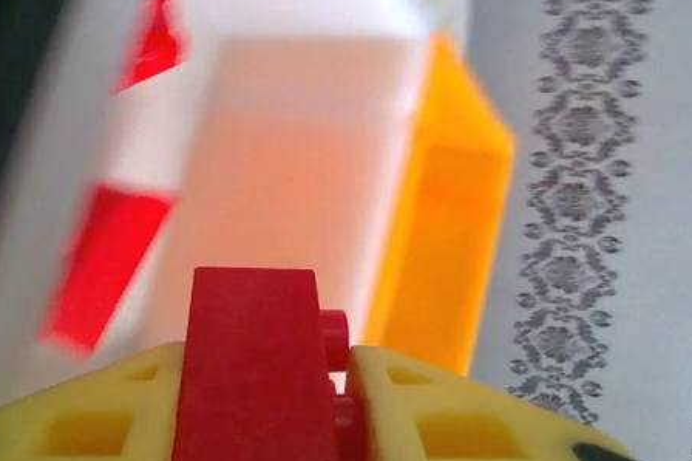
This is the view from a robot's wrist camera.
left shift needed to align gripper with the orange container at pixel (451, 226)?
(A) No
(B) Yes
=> A
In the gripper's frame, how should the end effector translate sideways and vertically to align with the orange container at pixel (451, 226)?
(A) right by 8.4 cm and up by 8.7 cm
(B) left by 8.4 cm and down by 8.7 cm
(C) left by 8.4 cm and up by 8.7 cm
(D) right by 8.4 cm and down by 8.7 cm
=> D
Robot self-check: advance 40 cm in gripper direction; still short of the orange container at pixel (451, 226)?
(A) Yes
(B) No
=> B
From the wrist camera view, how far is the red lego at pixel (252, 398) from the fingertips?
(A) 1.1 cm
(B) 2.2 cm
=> B
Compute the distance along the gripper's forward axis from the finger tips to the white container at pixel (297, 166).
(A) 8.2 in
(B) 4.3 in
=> B
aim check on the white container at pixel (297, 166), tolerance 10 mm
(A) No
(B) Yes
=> A
